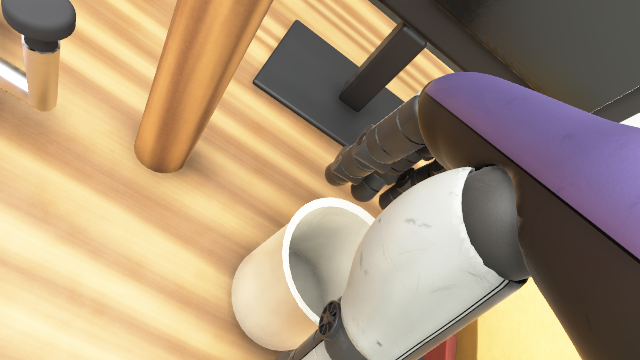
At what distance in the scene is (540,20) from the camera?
0.358 metres

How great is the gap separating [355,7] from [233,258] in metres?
0.508

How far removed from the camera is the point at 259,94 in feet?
1.465

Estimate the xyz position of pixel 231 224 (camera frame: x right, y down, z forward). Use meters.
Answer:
(-0.083, 0.042, 0.353)

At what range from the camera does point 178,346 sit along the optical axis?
11.26 inches

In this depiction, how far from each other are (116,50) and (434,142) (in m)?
0.339

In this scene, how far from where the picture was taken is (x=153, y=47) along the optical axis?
0.397 metres

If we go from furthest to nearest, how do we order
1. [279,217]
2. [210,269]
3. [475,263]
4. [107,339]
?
[279,217]
[210,269]
[107,339]
[475,263]

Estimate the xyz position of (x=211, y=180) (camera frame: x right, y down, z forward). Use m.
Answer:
(-0.104, 0.000, 0.363)

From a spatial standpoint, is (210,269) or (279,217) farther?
(279,217)

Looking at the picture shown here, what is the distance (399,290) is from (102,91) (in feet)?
1.092

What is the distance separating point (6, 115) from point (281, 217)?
24.1 cm

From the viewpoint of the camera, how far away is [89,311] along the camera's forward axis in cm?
26.7

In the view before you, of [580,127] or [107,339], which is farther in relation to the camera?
[107,339]

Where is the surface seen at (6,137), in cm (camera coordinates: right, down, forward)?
(-23.9, -3.2, 28.9)

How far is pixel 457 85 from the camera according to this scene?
0.174 metres

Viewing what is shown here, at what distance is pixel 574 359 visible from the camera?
0.385 m

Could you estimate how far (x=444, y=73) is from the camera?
0.724 metres

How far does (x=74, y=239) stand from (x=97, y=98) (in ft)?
0.434

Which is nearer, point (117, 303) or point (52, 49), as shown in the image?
point (52, 49)

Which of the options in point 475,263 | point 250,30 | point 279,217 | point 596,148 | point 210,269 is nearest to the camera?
point 596,148

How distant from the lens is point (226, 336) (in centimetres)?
30.7

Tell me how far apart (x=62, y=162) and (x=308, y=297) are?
23.7 centimetres
